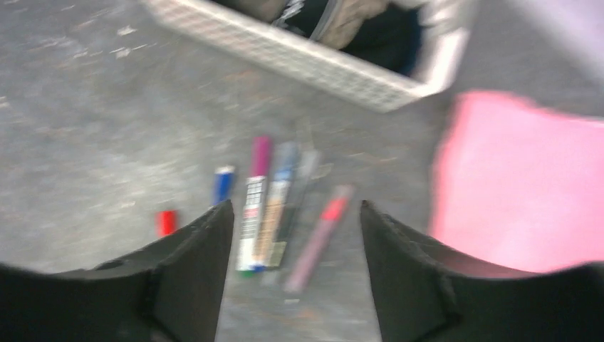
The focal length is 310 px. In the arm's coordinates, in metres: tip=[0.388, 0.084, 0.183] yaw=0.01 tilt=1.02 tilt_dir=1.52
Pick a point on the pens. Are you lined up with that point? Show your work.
Pens: pixel (274, 211)
Spot straight below the gripper: (282, 209)
Offset right in the picture ≈ -0.008 m
Offset up in the picture ≈ -0.003 m
Picture right, in the arm's axes = (cos(yaw), sin(yaw)) = (cos(0.01), sin(0.01)) = (1.000, 0.010)
Picture up, in the arm's axes = (-sin(yaw), cos(yaw)) = (-0.010, 1.000)
Move = offset right × picture right + offset up × picture up = -0.008 × (1.000, 0.010) + (-0.003) × (-0.010, 1.000) = (-0.008, -0.003) m
Target = tip + move = (0.388, 0.084) + (-0.008, -0.003) = (0.380, 0.081) m
Length of the move = √((-0.008)² + (-0.003)²) = 0.009 m
Lined up (within 0.02 m)? 0.009 < 0.02, so yes
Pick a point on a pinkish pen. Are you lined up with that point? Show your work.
Pinkish pen: pixel (319, 239)
Spot straight below the gripper: (282, 209)
Offset right in the picture ≈ 0.038 m
Offset up in the picture ≈ -0.030 m
Picture right, in the arm's axes = (cos(yaw), sin(yaw)) = (cos(0.01), sin(0.01)) = (1.000, 0.010)
Picture up, in the arm's axes = (-sin(yaw), cos(yaw)) = (-0.010, 1.000)
Move = offset right × picture right + offset up × picture up = 0.038 × (1.000, 0.010) + (-0.030) × (-0.010, 1.000) = (0.038, -0.030) m
Target = tip + move = (0.388, 0.084) + (0.038, -0.030) = (0.426, 0.054) m
Length of the move = √(0.038² + (-0.030)²) = 0.048 m
Lined up (within 0.02 m)? 0.048 ≥ 0.02, so no
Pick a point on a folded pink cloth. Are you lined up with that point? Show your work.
Folded pink cloth: pixel (520, 177)
Spot straight below the gripper: (282, 209)
Offset right in the picture ≈ 0.238 m
Offset up in the picture ≈ 0.031 m
Picture right, in the arm's axes = (cos(yaw), sin(yaw)) = (cos(0.01), sin(0.01)) = (1.000, 0.010)
Picture up, in the arm's axes = (-sin(yaw), cos(yaw)) = (-0.010, 1.000)
Move = offset right × picture right + offset up × picture up = 0.238 × (1.000, 0.010) + 0.031 × (-0.010, 1.000) = (0.238, 0.033) m
Target = tip + move = (0.388, 0.084) + (0.238, 0.033) = (0.626, 0.117) m
Length of the move = √(0.238² + 0.033²) = 0.240 m
Lined up (within 0.02 m)? 0.240 ≥ 0.02, so no
